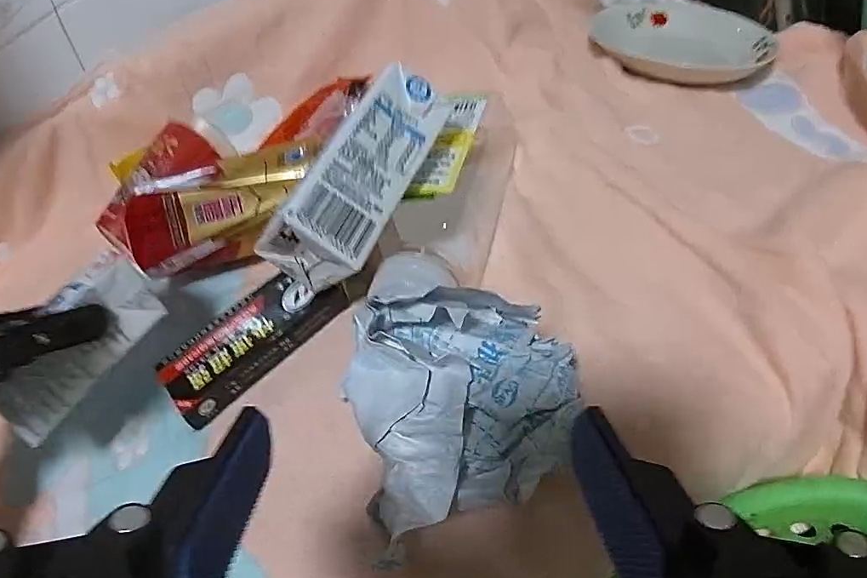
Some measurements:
Sweeping the crumpled silver-blue wrapper closer to the black packet @ 248,348: fingers go on which side of the crumpled silver-blue wrapper, right or left, in the camera view?
A) left
B) right
B) right
To slide the crumpled silver-blue wrapper away from the black packet @ 248,348, which way do I push it, right or left, from the camera's view?
A) left
B) right
B) right
Someone says the black packet @ 248,348 is nearer to the camera than the crumpled silver-blue wrapper. Are they right?
A) no
B) yes
A) no
Would shoving the white dish @ 682,42 leftward bring it closer to the middle of the picture?
A) yes
B) no
A) yes
With only the camera's flash as light, would the crumpled silver-blue wrapper receive more flash light than the black packet @ 248,348?
A) yes
B) no
A) yes
